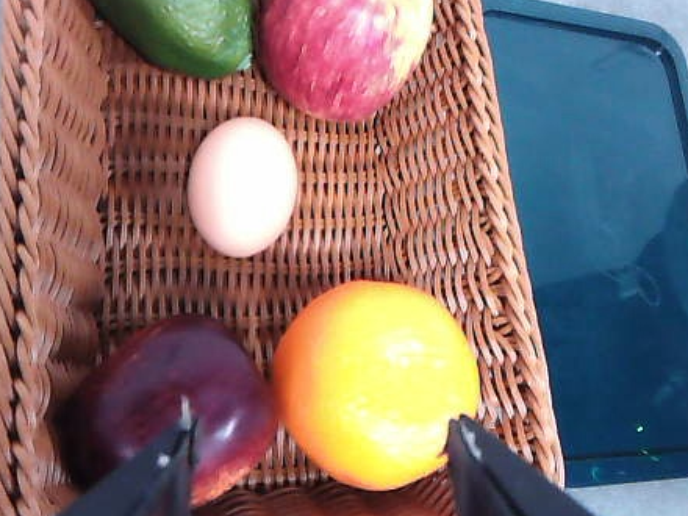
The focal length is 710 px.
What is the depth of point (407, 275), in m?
0.324
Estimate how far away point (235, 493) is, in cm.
27.5
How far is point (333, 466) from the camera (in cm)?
25.1
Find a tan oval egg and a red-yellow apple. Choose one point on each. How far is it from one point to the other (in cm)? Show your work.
Tan oval egg: pixel (243, 171), depth: about 27.3 cm
Red-yellow apple: pixel (347, 14), depth: about 27.6 cm
Offset across the image: about 7.3 cm
Depth offset = 27.6 - 27.3 = 0.3 cm
Total distance = sqrt(offset across the image^2 + depth offset^2) = sqrt(7.3^2 + 0.3^2) = 7.3 cm
